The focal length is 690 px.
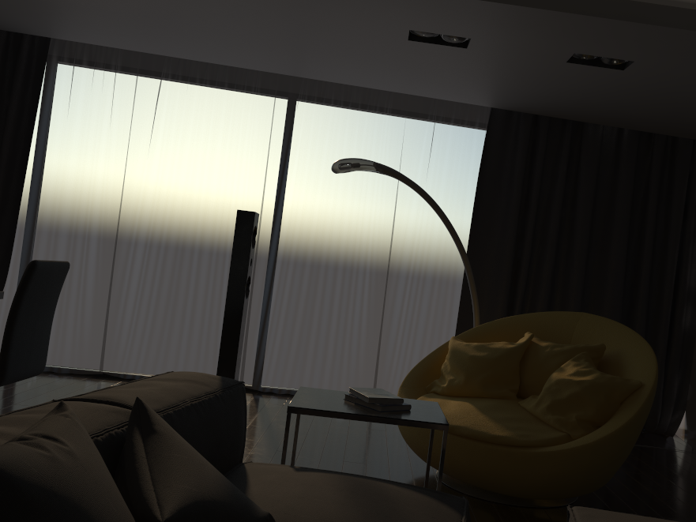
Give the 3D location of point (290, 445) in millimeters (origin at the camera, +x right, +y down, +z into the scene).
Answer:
(-346, 1109, 4222)

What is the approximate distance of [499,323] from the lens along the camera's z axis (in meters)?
4.50

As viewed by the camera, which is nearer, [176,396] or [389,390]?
[176,396]

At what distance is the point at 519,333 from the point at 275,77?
297cm

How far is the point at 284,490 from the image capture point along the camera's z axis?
78.3 inches

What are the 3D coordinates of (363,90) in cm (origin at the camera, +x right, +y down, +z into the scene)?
(13, -143, 586)

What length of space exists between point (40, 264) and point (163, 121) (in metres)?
2.84

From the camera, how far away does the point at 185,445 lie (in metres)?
1.61

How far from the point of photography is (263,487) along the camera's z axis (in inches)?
79.9

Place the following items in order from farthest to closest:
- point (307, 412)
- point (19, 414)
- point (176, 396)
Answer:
point (307, 412), point (176, 396), point (19, 414)

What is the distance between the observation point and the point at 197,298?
225 inches

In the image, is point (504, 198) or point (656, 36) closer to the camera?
point (656, 36)

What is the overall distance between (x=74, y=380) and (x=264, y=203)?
1990 millimetres

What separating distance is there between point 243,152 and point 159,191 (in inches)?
28.9

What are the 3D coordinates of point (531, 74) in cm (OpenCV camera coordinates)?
(119, -122, 446)

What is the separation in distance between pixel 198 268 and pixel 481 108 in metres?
2.71

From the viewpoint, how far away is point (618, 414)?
330cm

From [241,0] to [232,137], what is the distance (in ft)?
6.29

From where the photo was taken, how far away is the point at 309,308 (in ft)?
19.0

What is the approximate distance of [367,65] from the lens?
4.79 metres

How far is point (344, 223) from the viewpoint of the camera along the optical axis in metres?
5.80

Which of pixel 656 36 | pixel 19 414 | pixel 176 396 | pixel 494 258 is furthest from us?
pixel 494 258
